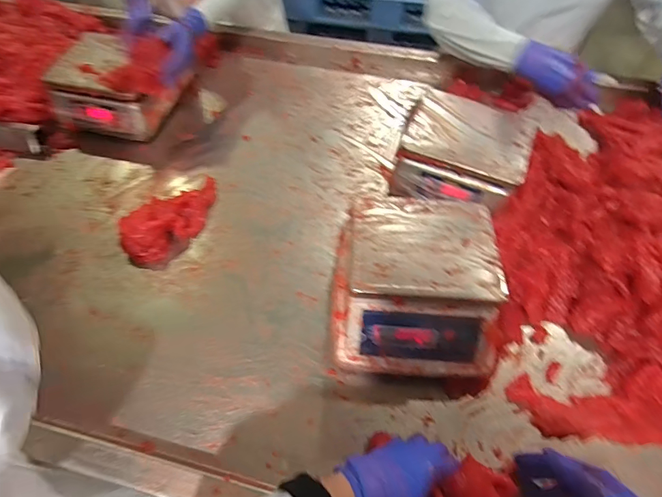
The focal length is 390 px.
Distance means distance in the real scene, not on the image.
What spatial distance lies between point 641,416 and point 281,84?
977mm

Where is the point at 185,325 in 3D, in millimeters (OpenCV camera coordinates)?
(-238, 127, 642)

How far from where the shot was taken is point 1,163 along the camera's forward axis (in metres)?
0.841

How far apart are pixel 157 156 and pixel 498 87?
0.820 meters

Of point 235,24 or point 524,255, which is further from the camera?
point 235,24

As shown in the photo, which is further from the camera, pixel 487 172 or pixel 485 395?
pixel 487 172

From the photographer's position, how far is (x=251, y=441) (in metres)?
0.544

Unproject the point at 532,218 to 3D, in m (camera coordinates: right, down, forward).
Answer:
(0.372, -0.056, 0.722)

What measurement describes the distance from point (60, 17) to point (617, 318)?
1.451m

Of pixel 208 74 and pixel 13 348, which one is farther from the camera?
pixel 208 74

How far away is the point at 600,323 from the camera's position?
0.628 m

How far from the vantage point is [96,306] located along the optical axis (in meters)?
0.650

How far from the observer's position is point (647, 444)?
0.540m

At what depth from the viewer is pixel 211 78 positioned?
39.55 inches

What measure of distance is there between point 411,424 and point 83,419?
1.519ft

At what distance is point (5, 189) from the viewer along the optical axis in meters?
0.801

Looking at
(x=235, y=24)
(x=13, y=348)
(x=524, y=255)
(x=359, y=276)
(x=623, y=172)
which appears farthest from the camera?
(x=235, y=24)

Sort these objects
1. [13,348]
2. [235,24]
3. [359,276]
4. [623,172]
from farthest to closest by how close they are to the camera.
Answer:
1. [235,24]
2. [623,172]
3. [359,276]
4. [13,348]

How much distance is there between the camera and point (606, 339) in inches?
24.51

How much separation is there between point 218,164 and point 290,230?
24.5cm

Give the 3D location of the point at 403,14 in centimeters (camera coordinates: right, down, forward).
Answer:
(37.8, -122.2, 205.1)

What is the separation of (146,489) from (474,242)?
1.736ft

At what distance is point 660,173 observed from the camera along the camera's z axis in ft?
2.425
